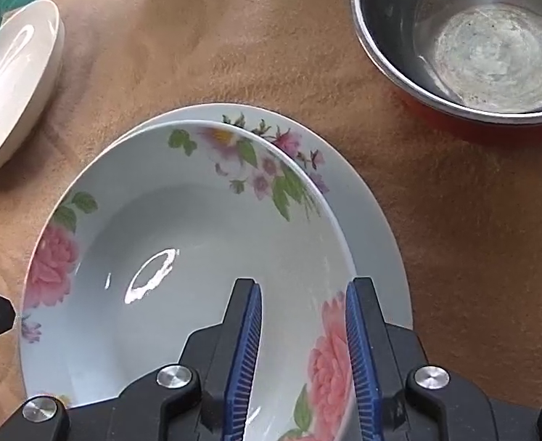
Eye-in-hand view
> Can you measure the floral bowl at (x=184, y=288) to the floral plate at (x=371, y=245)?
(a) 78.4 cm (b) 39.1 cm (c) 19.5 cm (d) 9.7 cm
(d) 9.7 cm
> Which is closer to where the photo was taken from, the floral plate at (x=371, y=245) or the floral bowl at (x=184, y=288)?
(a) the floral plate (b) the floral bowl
(a) the floral plate
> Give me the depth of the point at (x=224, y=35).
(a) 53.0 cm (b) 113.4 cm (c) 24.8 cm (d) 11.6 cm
(c) 24.8 cm
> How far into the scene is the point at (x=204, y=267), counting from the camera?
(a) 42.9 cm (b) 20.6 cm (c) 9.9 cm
(b) 20.6 cm
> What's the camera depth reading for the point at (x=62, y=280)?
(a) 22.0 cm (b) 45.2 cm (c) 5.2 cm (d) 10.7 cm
(a) 22.0 cm
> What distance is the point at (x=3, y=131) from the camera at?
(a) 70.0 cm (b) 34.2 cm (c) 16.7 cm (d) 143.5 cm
(b) 34.2 cm
